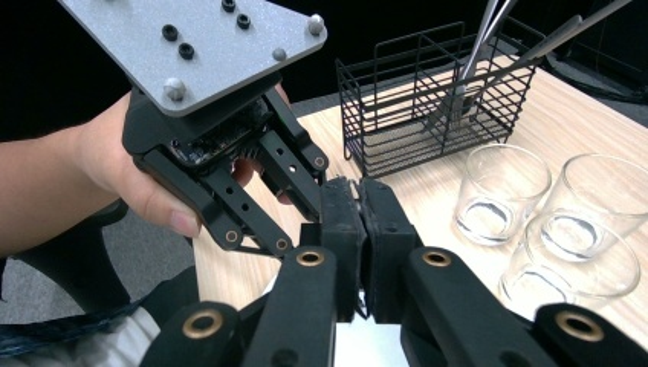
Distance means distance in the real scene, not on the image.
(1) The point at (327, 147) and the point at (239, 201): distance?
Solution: It's about 33.8 cm.
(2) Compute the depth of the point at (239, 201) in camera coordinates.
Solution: Roughly 15.0 cm from the viewpoint.
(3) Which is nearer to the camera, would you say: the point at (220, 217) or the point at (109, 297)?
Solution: The point at (220, 217) is closer.
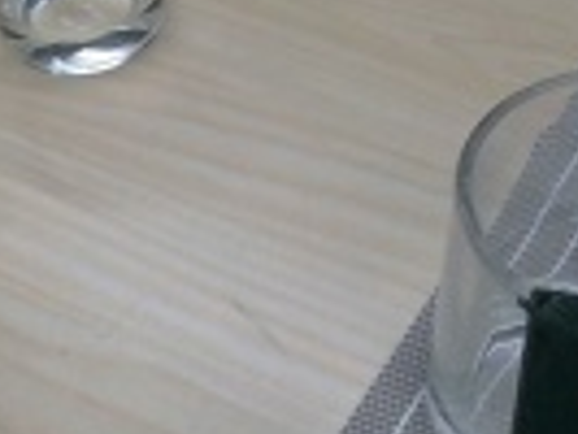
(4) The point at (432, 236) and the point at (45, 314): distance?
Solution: It's about 11.9 cm.
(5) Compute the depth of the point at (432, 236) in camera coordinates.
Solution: Roughly 29.6 cm from the viewpoint.
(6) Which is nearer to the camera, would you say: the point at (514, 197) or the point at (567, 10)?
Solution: The point at (514, 197) is closer.
